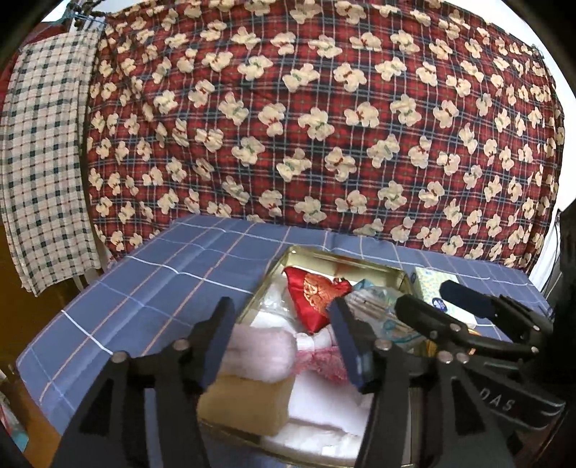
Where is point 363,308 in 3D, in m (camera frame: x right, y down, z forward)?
(0.078, 0.060, 0.194)

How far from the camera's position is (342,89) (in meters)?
0.359

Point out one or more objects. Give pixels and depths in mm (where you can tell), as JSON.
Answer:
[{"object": "fluffy pink puff", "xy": [263, 355], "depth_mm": 114}, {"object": "red plaid bear-print blanket", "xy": [324, 126], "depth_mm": 402}, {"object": "desk", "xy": [173, 281], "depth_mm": 314}, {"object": "checked cloth", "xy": [40, 151]}, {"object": "gold tin", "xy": [335, 256], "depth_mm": 341}, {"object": "tan sponge block", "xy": [248, 400], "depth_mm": 110}]

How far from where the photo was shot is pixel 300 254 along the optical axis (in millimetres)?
349

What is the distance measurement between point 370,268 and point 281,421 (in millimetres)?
266

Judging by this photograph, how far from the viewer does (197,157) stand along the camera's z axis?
19.41 inches

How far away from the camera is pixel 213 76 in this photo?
0.381 m

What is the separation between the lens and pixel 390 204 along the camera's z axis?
466mm

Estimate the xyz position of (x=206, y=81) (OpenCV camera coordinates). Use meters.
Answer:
(-0.179, -0.388, 0.391)

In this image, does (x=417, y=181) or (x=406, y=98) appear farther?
(x=417, y=181)

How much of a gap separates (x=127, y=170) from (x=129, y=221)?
18.0cm

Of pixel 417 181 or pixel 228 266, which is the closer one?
pixel 228 266

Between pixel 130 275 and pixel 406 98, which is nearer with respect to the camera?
pixel 130 275

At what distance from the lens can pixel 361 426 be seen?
13.9cm

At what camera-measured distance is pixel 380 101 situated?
13.97 inches

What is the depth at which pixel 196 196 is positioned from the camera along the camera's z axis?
57.1 cm

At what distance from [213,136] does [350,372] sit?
1.715ft

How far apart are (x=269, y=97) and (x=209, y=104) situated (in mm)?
145
